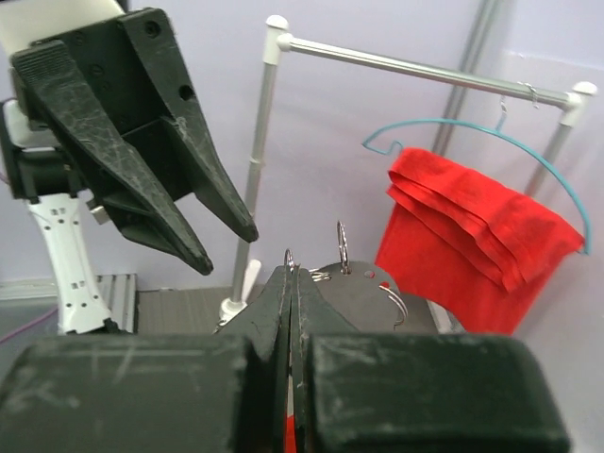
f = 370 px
<question>What distance separates point (225, 125) from the camera?</question>
<answer>75.3 centimeters.</answer>
<question>Need depth of point (144, 198) from the camera.</question>
<answer>17.0 centimeters.</answer>
<question>When you look at this photo, can you tell me which of the two, point (25, 274) or point (587, 38), is positioned farther away from the camera that took it?</question>
<answer>Point (25, 274).</answer>
<question>How far do you reckon point (225, 125) is from point (587, 38)?</question>
<answer>66.5 centimeters.</answer>
<question>I'd like the distance from the camera to point (594, 340).</question>
<answer>62.3 centimeters.</answer>
<question>How far apart, point to point, are point (25, 274) and point (553, 376)?</question>
<answer>106.2 centimeters.</answer>
<question>Does point (553, 376) fall at a range of less than 38 centimeters from the camera? Answer yes or no.</question>
<answer>No.</answer>
<question>Find the distance between point (594, 340) and point (144, 198).</question>
<answer>75.8 centimeters.</answer>
